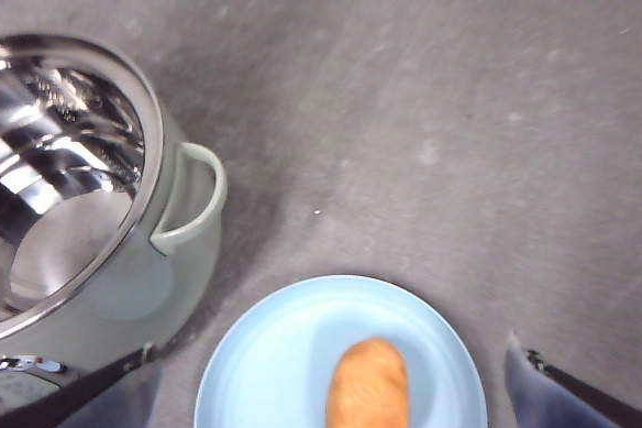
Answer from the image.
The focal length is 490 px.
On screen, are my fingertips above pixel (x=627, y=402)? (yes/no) Yes
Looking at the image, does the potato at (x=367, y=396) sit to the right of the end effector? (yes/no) Yes
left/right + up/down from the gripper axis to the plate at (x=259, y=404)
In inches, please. Left: 2.2 inches, down: 6.1 inches
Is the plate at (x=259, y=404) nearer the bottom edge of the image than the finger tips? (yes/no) Yes
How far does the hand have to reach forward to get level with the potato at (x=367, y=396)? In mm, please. 144 millimeters
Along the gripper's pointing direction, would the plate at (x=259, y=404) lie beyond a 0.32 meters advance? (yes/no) No
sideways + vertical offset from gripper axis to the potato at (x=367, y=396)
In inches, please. Right: 0.8 inches, down: 4.7 inches
